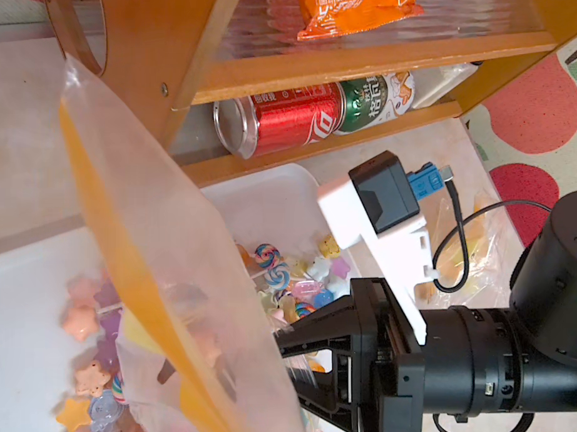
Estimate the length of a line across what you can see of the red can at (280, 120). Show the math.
Real size ~ 12.3 cm
Opposite edges: (217, 133), (344, 108)
Size in pixels = sqrt((344 - 217)**2 + (133 - 108)**2) = 129 px
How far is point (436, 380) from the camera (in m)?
0.224
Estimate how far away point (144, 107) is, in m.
0.257
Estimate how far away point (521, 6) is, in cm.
47.6
